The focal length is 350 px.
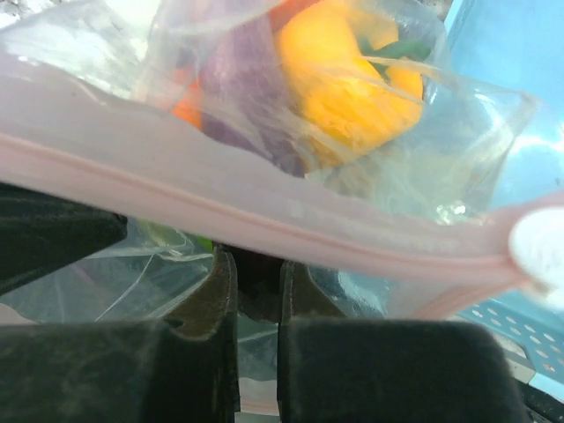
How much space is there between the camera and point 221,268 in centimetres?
11.6

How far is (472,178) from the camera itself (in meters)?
0.290

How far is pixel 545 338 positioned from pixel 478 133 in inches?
6.74

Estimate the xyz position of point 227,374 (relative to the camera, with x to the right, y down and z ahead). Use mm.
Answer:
(-11, 31, 66)

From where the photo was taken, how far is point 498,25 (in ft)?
0.857

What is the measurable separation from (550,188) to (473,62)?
117 mm

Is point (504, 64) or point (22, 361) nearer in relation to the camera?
point (22, 361)

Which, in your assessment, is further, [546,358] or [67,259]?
[546,358]

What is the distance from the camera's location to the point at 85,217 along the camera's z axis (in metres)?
0.067

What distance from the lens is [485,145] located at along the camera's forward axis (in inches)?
11.17

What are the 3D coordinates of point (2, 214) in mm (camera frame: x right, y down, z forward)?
(-46, 0, 56)

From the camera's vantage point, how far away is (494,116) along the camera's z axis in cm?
27.7

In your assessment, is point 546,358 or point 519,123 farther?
point 519,123

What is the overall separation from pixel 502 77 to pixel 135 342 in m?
0.320

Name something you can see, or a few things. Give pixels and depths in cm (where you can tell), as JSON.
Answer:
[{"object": "bag", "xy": [459, 149], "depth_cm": 28.5}, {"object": "zipper", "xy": [264, 207]}, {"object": "pepper", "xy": [352, 89]}]

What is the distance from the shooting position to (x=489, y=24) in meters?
0.263

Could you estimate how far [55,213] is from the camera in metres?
0.063
